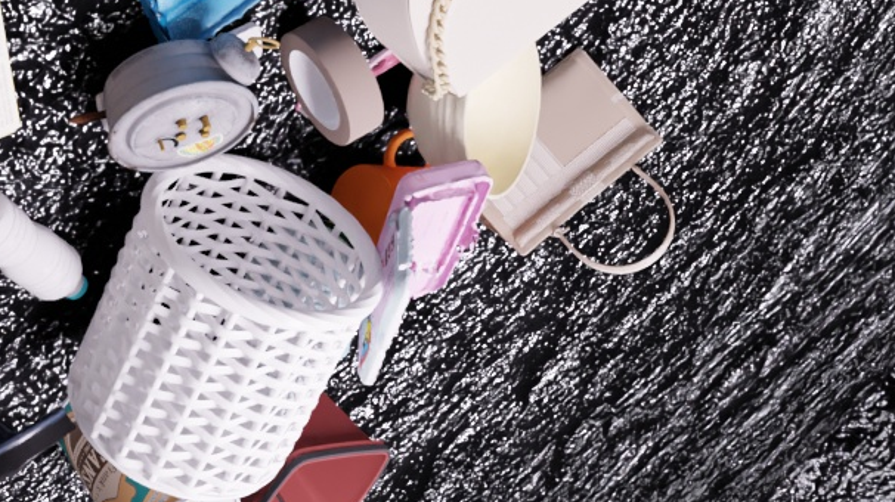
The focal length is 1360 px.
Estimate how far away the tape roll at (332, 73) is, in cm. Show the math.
Opposite edges: (303, 23), (362, 137)
Actual size across the view: about 9.5 cm
Size in the image = sqrt((362 - 303)^2 + (137 - 23)^2) = 128 px
Distance = focal length * actual size / size in the image = 1360 * 9.5 / 128 = 100.9 cm
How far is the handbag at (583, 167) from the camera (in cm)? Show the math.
Opposite edges: (583, 49), (584, 262)
Actual size across the view: about 19.1 cm
Size in the image = sqrt((584 - 583)^2 + (262 - 49)^2) = 213 px
Distance = focal length * actual size / size in the image = 1360 * 19.1 / 213 = 122.0 cm
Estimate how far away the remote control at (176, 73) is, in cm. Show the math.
Opposite edges: (95, 108), (255, 57)
Actual size across the view: about 12.1 cm
Size in the image = sqrt((255 - 95)^2 + (108 - 57)^2) = 168 px
Distance = focal length * actual size / size in the image = 1360 * 12.1 / 168 = 98.0 cm
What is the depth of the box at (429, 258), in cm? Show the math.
Opposite edges: (448, 164), (371, 386)
Actual size across the view: about 18.6 cm
Size in the image = sqrt((448 - 371)^2 + (386 - 164)^2) = 235 px
Distance = focal length * actual size / size in the image = 1360 * 18.6 / 235 = 107.6 cm
